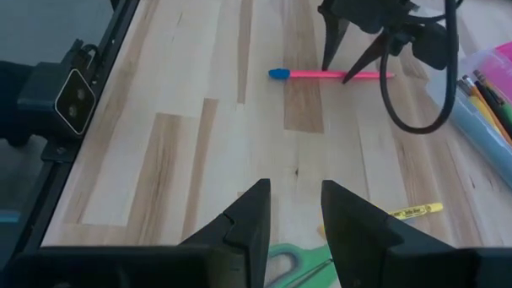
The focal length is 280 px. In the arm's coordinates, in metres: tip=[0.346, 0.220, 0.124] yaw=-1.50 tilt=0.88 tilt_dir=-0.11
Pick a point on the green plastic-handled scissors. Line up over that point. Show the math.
Green plastic-handled scissors: at (312, 275)
Where the gripper would land: (246, 244)
Gap right in the picture ~ 0.054 m
Gap up in the picture ~ -0.023 m
Picture right, in the arm's axes = (cos(yaw), sin(yaw)) = (cos(-1.50), sin(-1.50)) = (0.071, -0.997)
Picture up, in the arm's axes = (-sin(yaw), cos(yaw)) = (0.997, 0.071)
Move = gap right * picture right + gap up * picture up = 0.054 * (0.071, -0.997) + (-0.023) * (0.997, 0.071) = (-0.019, -0.055) m
Target = tip + move = (0.346, 0.220) + (-0.019, -0.055) = (0.327, 0.165) m
Length of the move = sqrt((-0.019)**2 + (-0.055)**2) = 0.058 m
Lined up before moving (within 0.02 m)? 0.058 >= 0.02, so no
